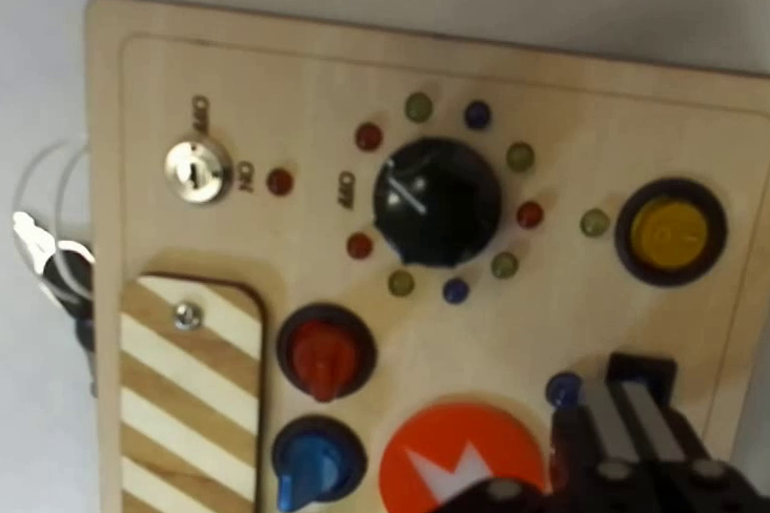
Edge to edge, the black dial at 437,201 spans 2.6 cm.
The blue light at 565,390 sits 17.5 cm from the camera.
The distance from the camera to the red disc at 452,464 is 18.1 cm.
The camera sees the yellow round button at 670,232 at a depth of 16.1 cm.
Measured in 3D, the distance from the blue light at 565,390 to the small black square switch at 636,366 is 1.7 cm.
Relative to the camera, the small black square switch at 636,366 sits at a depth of 17.1 cm.
